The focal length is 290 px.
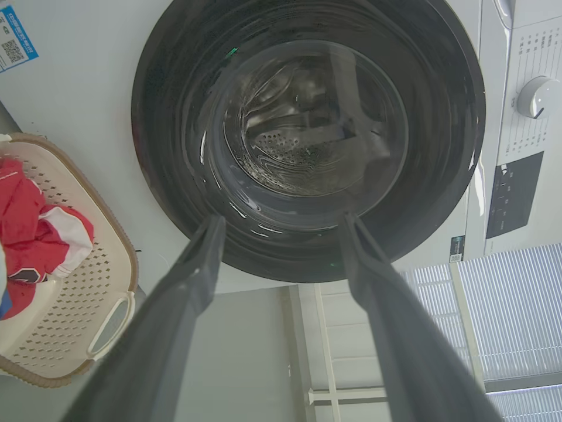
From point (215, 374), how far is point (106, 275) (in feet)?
2.055

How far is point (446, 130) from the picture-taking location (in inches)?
14.86

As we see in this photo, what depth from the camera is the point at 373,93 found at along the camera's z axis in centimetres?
40.1

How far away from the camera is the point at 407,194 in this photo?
0.445m

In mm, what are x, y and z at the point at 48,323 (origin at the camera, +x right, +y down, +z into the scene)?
(-373, 180, 468)

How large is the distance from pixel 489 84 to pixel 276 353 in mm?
1523

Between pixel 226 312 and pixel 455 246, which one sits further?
pixel 226 312

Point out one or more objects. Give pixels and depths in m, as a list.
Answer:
- door (167,146): 0.433 m

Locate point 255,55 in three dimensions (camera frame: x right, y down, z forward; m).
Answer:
(-0.035, -0.207, 0.380)

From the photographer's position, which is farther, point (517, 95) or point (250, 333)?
point (250, 333)

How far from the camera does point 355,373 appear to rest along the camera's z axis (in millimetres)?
1779

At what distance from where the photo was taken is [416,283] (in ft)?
5.554

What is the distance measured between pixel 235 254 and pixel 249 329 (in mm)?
886

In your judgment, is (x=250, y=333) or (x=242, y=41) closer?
(x=242, y=41)

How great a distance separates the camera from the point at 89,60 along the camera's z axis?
401 millimetres

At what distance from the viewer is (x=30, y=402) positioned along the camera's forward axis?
45.6 centimetres

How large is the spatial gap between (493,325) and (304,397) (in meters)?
1.202

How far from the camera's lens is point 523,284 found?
1540 mm
